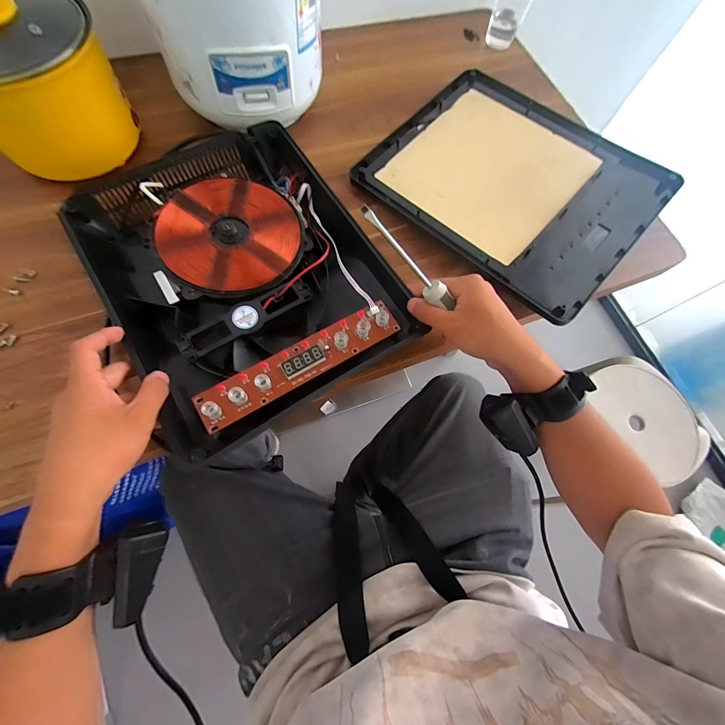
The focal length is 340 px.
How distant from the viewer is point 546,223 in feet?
1.434

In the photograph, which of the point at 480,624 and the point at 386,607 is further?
the point at 386,607

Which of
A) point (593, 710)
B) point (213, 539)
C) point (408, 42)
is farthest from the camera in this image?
point (408, 42)

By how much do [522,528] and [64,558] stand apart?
0.506 metres

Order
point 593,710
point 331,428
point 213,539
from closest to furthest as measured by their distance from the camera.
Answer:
point 593,710, point 213,539, point 331,428

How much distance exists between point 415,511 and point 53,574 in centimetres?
40.3

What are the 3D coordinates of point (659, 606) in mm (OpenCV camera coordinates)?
(229, 188, 261)

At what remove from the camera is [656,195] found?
18.09 inches

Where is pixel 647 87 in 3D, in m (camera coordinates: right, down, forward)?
(0.970, -0.936, 1.151)

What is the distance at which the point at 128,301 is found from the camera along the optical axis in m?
0.338

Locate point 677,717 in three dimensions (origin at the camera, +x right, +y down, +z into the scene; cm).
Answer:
(19.9, 22.4, 21.3)

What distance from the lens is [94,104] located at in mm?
401

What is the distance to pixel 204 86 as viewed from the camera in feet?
1.387

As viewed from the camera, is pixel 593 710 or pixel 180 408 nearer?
pixel 593 710

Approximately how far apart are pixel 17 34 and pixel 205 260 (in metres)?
0.286

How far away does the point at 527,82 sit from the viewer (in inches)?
23.90

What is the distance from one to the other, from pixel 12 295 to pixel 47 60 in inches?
9.91

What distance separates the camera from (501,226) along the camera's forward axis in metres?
0.434

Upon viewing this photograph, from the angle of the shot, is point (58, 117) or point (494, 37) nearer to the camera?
point (58, 117)

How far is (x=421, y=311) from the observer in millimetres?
345

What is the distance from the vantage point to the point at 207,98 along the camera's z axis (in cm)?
43.3

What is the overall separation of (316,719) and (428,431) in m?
0.385

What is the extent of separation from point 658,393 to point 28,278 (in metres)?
1.089
